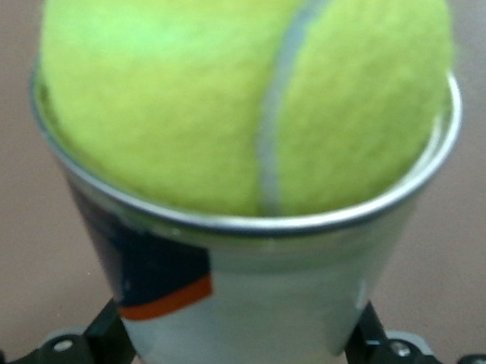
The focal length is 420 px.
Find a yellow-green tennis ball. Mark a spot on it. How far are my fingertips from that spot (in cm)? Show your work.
Where the fingertips would meet: pixel (243, 317), depth ≈ 16.4 cm
Yellow-green tennis ball: pixel (244, 44), depth ≈ 5.7 cm
Ahead = object depth - fingertip depth = 5.7 - 16.4 = -10.7 cm
Right of the fingertips ≈ 0.7 cm
Down from the fingertips ≈ -7.8 cm
Straight-line distance = sqrt(ahead^2 + right^2 + down^2) = sqrt((-10.7)^2 + 0.7^2 + (-7.8)^2) = 13.3 cm
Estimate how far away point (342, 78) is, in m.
0.060
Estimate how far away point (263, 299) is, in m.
0.077
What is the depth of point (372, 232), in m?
0.073
